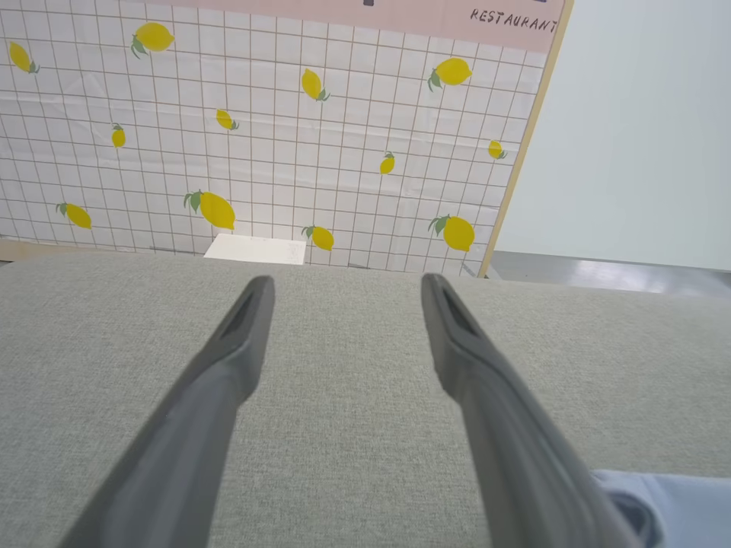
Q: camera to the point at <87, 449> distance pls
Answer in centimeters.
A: 18.9 centimeters or so.
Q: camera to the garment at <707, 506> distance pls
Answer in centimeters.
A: 21.7 centimeters or so.
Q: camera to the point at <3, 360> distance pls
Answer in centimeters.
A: 23.1 centimeters or so.
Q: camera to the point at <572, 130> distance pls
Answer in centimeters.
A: 98.1 centimeters or so.
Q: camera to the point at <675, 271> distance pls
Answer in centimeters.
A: 127.2 centimeters or so.
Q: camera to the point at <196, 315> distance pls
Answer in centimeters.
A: 29.6 centimeters or so.
